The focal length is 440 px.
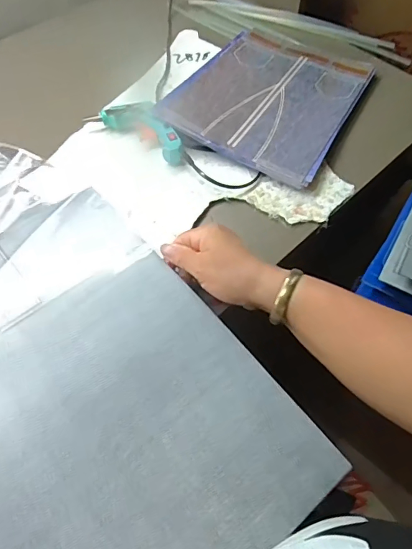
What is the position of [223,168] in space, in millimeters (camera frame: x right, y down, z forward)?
(23, -136, 565)

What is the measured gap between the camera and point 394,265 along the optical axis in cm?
50.7

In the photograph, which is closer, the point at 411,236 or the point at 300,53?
the point at 411,236

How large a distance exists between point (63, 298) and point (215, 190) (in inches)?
9.26

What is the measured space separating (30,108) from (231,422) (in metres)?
0.671

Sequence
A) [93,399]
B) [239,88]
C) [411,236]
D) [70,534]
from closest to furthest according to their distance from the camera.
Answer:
[70,534]
[93,399]
[411,236]
[239,88]

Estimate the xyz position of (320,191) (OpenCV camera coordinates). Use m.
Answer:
(0.145, -0.105, 0.557)

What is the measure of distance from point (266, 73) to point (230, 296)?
41.7cm

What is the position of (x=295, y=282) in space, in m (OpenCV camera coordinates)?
(0.080, 0.007, 0.391)

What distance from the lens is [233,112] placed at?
0.600 meters

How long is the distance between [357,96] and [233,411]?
0.497m

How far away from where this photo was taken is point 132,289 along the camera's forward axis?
423mm

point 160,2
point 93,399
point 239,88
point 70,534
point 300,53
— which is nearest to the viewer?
point 70,534

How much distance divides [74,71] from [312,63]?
0.412 meters

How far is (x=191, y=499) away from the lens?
1.171 ft

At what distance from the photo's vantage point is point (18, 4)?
83.3 cm

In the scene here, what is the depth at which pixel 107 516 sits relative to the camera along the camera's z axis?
34.6cm

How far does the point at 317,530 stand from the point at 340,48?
718 mm

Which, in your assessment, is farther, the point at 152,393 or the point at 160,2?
the point at 160,2

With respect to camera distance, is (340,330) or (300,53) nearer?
(340,330)

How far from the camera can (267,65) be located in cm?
67.2

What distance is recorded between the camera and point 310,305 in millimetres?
379

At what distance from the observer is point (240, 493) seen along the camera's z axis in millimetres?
361
